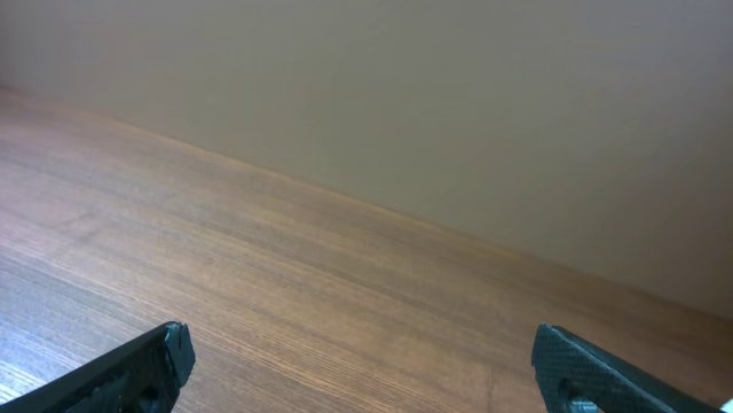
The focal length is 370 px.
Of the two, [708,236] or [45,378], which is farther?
[708,236]

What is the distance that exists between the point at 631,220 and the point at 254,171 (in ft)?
1.97

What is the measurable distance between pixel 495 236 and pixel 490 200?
64 mm

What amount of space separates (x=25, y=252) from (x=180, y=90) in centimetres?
39.7

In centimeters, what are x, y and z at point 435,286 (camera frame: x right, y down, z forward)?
(9.1, 10.1, 46.5)

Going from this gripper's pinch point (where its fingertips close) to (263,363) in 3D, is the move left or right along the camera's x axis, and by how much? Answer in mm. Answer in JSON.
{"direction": "left", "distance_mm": 82}

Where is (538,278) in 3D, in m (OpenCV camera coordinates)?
(0.255, 0.106, 0.537)

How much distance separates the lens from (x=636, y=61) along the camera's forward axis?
1.526 ft

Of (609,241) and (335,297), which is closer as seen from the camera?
(335,297)

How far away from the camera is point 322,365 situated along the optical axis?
31.9cm

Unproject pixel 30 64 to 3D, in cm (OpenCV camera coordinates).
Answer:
(-66.3, -27.9, 73.4)

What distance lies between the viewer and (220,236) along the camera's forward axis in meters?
0.46

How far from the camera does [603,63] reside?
1.560 ft

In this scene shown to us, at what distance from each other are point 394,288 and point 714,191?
1.487 ft

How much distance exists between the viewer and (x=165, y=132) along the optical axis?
706mm

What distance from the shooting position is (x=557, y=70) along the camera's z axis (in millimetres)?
493

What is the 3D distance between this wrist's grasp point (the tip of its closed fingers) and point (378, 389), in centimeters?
24.5

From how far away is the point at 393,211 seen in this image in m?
0.64

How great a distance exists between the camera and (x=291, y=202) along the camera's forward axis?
57.7cm

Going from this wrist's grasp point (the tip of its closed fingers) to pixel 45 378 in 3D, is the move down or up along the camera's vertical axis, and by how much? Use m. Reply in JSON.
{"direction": "down", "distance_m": 0.085}

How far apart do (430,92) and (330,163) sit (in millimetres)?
201

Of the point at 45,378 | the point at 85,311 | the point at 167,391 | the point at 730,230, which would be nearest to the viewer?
the point at 167,391

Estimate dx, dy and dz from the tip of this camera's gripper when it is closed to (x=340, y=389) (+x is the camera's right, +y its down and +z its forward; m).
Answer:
(-0.018, 0.115, 0.206)

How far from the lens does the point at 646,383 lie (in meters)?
0.06

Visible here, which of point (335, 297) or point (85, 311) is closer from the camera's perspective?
point (85, 311)

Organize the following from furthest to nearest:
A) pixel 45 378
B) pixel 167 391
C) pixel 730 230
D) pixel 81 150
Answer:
pixel 81 150 → pixel 730 230 → pixel 45 378 → pixel 167 391

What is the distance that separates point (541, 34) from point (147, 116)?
2.242ft
